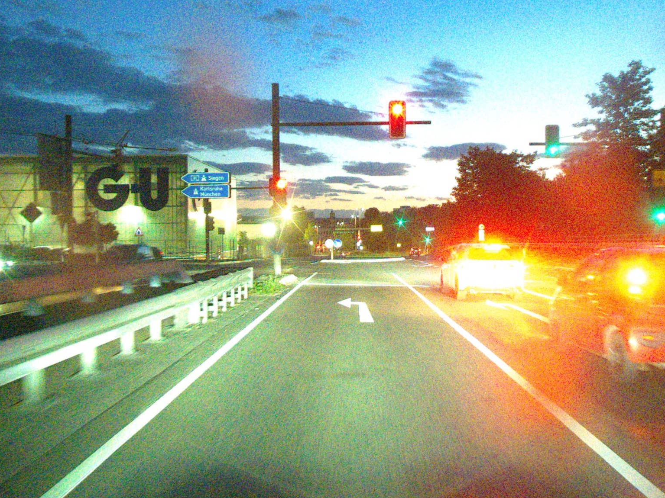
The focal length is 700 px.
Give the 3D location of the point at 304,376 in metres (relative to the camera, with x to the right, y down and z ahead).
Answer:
(-0.31, 1.36, 7.87)

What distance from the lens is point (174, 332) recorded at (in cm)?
1171

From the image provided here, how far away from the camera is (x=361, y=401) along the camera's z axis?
667cm

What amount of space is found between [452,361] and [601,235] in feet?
119

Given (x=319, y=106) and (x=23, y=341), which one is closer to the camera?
(x=23, y=341)

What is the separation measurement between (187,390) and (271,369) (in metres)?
1.36

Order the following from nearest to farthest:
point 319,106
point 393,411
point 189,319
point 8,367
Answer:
1. point 8,367
2. point 393,411
3. point 189,319
4. point 319,106

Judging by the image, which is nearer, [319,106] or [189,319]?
[189,319]

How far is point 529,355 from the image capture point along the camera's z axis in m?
9.35

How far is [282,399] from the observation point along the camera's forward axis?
687cm

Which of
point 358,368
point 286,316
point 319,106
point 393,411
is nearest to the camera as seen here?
point 393,411

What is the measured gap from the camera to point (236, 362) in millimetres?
8685

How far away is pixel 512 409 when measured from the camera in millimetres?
6376

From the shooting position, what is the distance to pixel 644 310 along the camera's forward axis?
727 centimetres

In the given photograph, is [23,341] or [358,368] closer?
[23,341]

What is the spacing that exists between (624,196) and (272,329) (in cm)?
4123

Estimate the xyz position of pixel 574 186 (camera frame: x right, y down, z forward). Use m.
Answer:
(20.32, -5.04, 57.92)

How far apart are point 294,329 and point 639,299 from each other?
243 inches

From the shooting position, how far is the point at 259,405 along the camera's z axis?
665 centimetres

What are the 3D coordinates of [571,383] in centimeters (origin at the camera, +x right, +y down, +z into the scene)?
(262, 140, 756)

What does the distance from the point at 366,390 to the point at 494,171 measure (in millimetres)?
74781

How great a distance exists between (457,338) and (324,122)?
17.4m

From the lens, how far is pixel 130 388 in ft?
23.6
